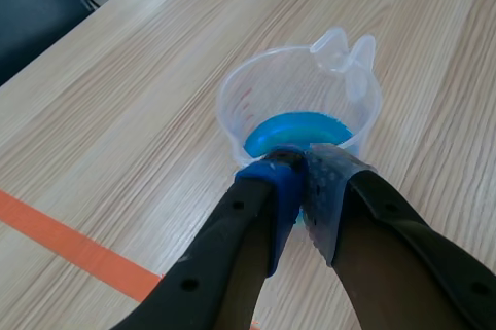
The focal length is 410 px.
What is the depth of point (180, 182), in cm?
31.2
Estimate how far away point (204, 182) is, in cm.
30.9
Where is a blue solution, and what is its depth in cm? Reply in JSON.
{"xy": [303, 129], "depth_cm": 29.2}
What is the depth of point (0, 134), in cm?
36.8
